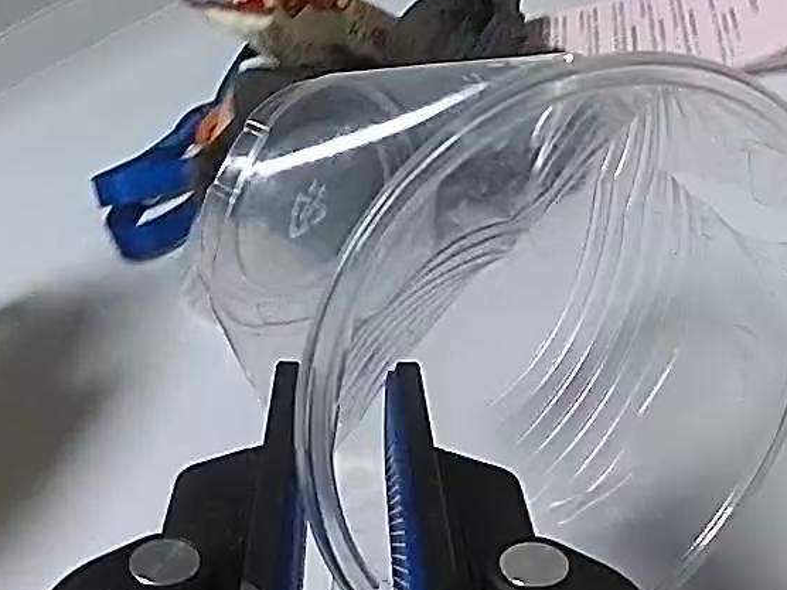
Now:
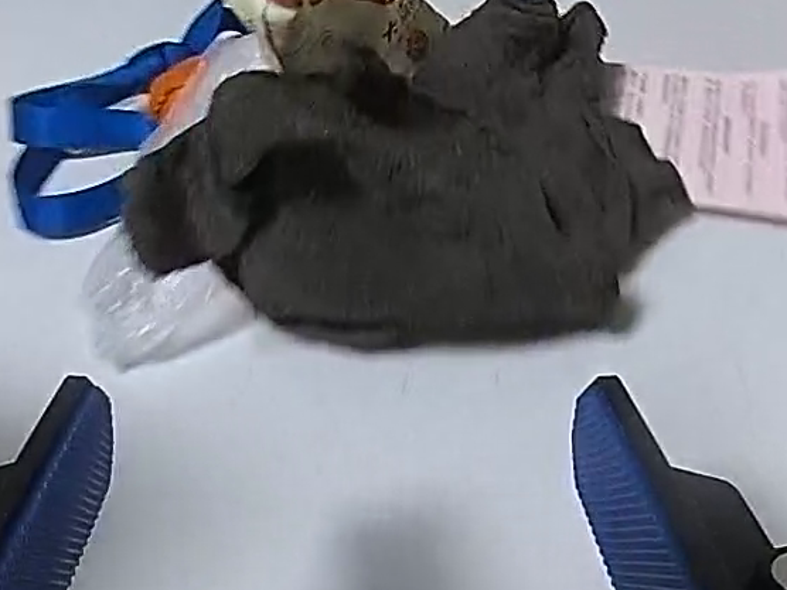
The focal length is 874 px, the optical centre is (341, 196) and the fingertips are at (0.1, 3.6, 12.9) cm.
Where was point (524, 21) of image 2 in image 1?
out of view
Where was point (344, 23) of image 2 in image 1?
[319, 32]
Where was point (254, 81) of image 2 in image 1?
[256, 75]
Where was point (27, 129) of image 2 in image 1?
[110, 194]
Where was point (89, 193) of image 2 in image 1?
[168, 215]
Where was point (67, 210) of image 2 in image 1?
[155, 232]
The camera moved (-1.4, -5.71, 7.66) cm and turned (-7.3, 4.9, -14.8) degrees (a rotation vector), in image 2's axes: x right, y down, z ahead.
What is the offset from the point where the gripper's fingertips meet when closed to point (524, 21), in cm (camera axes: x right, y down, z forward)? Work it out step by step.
Same point in image 1: out of view, so can't triangulate
Depth ≈ 24.4 cm
Right of the camera = (x - centre x) × depth / focal length = (524 - 341) × 24.4 / 874 = 5.1 cm
Down from the camera = (y - centre y) × depth / focal length = (21 - 196) × 24.4 / 874 = -4.9 cm
From the fingertips = (right, down, depth) - fingertips = (5.1, -4.9, 24.4) - (0.1, 3.6, 12.9) = (5.0, -8.5, 11.5) cm
Would the fingertips close on that exact spot? no
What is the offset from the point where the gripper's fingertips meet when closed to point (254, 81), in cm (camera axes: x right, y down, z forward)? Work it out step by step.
Same point in image 1: (256, 75)
Lens distortion: small
With the camera's turn undone = (256, 75) rotated by (7.3, -4.9, 14.8) degrees = (227, -70)
Parallax in y = -70 - 81 = -151 px
Pixels from centre = -70 - 196 = -266 px
Depth = (focal length × move down - pixels from centre × move ahead) / parallax = (874 × (-5.71) - (-266) × 7.66) / (-151) = (-4990.54 - (-2037.56)) / (-151) = -2952.98 / (-151) = 19.6 cm
Right of the camera = (x - centre x) × depth / focal length = (254 - 341) × 19.6 / 874 = -2.0 cm
Down from the camera = (y - centre y) × depth / focal length = (81 - 196) × 19.6 / 874 = -2.6 cm
From the fingertips = (right, down, depth) - fingertips = (-2.0, -2.6, 19.6) - (0.1, 3.6, 12.9) = (-2.1, -6.2, 6.7) cm
Would the fingertips close on that exact spot? no
